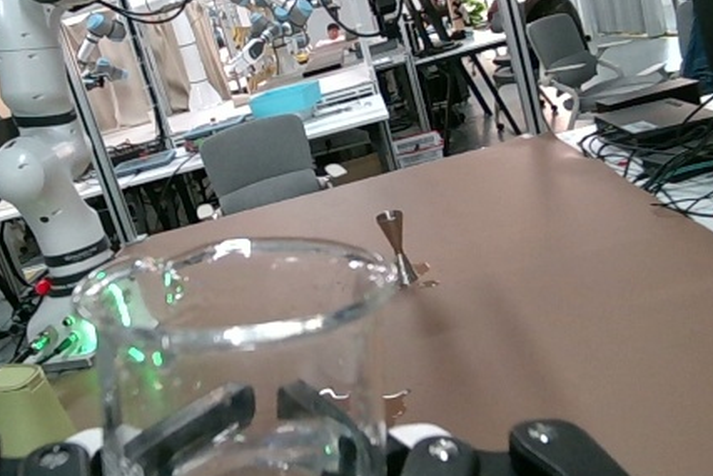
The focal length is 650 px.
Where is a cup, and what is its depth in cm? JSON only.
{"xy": [237, 358], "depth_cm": 9.3}
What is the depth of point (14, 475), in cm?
10.6
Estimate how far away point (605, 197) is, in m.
1.181
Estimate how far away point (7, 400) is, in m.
0.539
